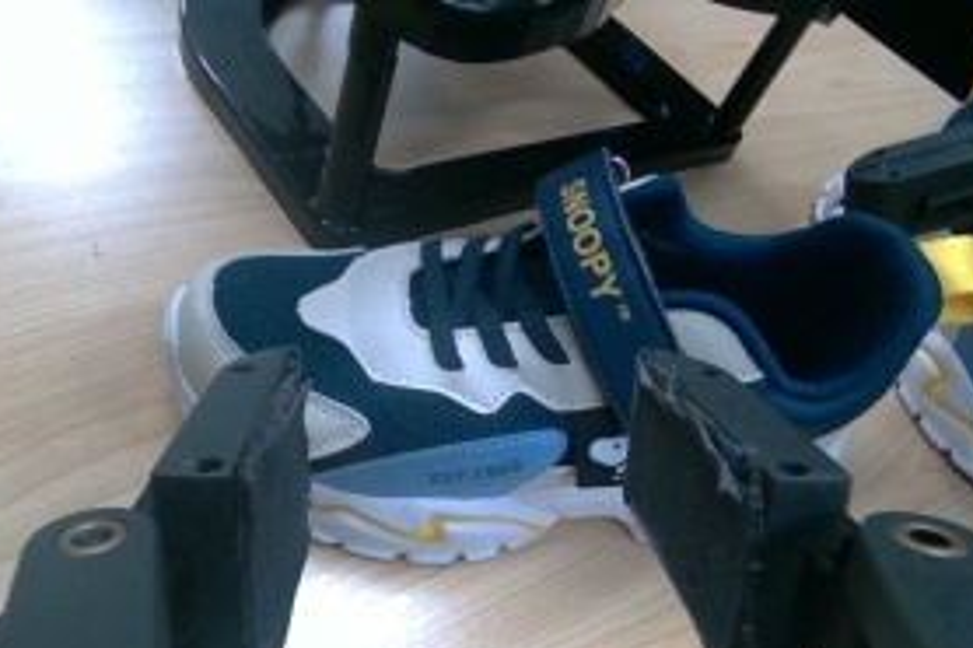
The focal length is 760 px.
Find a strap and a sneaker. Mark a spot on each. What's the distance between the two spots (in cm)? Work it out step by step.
Strap: pixel (603, 271), depth ≈ 18.5 cm
Sneaker: pixel (467, 341), depth ≈ 20.1 cm
Difference across the image ≈ 3.6 cm
Depth difference = 20.1 − 18.5 = 1.6 cm
Distance = √(difference across the image² + depth difference²) = √(3.6² + 1.6²) = 3.9 cm
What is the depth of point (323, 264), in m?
0.219
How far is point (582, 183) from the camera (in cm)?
19.4
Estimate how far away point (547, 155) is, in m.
0.349
